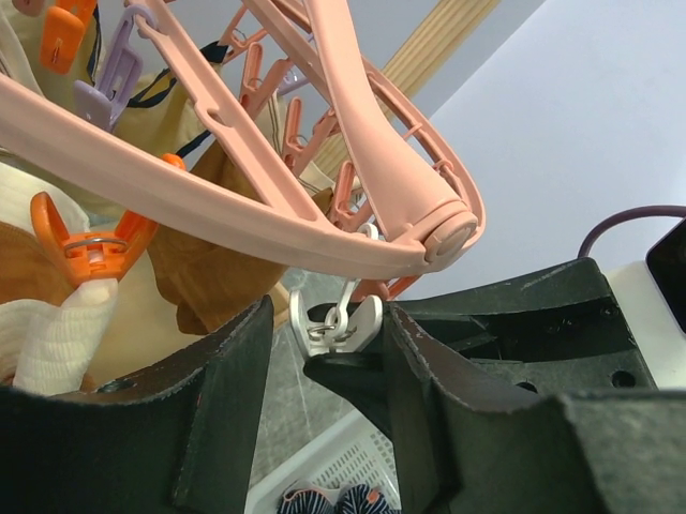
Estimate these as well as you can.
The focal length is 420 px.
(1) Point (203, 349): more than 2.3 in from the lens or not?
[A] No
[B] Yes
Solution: B
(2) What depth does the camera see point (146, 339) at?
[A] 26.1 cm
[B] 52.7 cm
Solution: B
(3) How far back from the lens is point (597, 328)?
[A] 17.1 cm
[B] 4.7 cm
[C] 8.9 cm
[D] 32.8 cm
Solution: A
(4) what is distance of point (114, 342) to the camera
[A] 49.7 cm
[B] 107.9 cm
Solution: A
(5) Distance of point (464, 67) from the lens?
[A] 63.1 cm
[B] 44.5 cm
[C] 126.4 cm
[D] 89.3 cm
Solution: D
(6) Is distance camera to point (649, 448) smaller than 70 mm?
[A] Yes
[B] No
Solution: A
